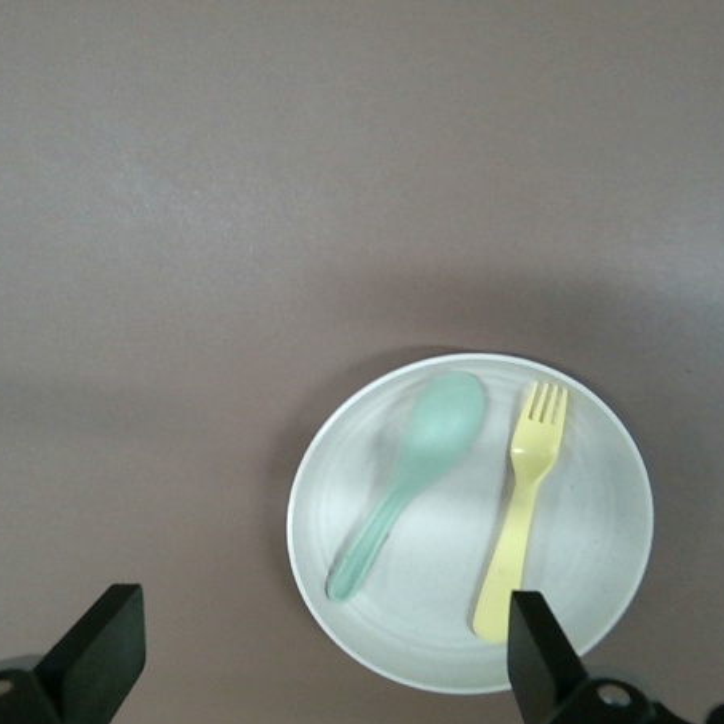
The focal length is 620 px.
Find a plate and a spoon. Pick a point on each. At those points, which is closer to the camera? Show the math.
Plate: pixel (405, 627), depth ≈ 37.0 cm
Spoon: pixel (445, 422), depth ≈ 32.5 cm
Compare the depths: 32.5 < 37.0
Closer to the camera: spoon
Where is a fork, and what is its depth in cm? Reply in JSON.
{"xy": [541, 422], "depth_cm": 34.1}
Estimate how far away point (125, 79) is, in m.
0.313
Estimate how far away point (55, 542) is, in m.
0.365
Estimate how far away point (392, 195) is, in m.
0.325
